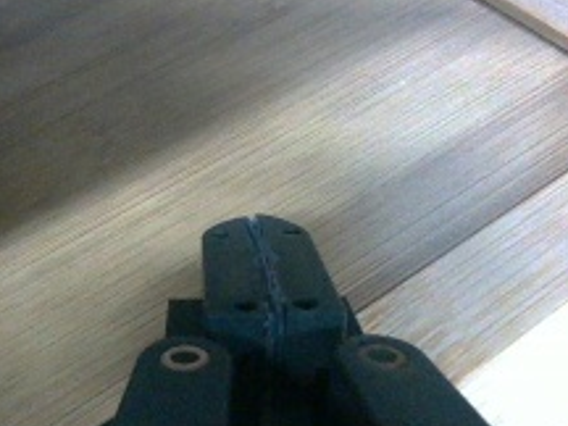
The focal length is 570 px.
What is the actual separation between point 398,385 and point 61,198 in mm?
92

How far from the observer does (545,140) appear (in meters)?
0.139

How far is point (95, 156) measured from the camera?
5.35 inches

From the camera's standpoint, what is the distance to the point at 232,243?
91 mm

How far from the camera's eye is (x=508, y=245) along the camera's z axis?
11.7 cm

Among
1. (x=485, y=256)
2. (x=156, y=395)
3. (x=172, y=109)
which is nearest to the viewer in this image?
(x=156, y=395)

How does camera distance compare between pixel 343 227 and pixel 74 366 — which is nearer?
pixel 74 366

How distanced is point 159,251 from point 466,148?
7.3cm

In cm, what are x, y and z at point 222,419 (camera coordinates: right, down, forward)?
(-0.7, 2.2, 6.0)

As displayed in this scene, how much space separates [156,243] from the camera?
0.121m

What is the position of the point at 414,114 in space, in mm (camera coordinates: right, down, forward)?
(30, -23, 144)

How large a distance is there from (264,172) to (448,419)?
0.081 m

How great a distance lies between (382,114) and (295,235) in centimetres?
6.2

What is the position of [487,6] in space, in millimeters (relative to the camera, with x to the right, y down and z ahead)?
(53, -55, 166)

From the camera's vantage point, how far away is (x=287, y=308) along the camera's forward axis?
7.6 cm

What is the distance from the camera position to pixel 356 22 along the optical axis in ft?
0.538

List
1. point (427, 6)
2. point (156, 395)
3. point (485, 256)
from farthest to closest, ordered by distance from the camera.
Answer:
point (427, 6), point (485, 256), point (156, 395)

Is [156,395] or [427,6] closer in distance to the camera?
[156,395]

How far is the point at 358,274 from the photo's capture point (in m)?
0.119

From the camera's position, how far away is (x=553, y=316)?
117mm

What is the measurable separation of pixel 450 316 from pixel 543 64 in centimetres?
7.8

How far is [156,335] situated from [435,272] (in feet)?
0.180

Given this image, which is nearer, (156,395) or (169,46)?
(156,395)
